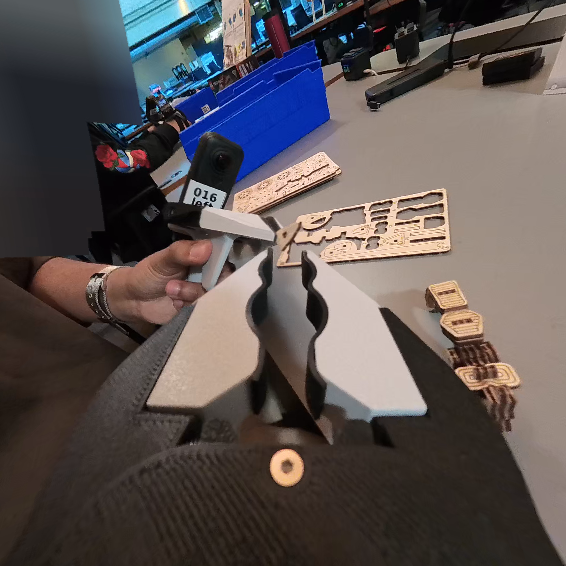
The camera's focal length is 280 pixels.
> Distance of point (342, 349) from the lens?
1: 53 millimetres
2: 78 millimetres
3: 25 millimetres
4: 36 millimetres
2
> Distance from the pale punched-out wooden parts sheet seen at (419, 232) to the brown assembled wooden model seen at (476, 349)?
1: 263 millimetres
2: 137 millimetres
2
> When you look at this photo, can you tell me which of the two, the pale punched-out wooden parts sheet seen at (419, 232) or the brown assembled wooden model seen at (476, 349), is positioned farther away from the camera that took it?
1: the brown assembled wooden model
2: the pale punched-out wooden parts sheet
2
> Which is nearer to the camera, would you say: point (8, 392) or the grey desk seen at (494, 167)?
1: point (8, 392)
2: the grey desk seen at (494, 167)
1
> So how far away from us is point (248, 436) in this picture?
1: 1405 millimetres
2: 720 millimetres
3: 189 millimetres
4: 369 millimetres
3
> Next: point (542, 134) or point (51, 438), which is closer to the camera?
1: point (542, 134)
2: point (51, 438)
2
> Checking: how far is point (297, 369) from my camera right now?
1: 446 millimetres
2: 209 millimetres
2
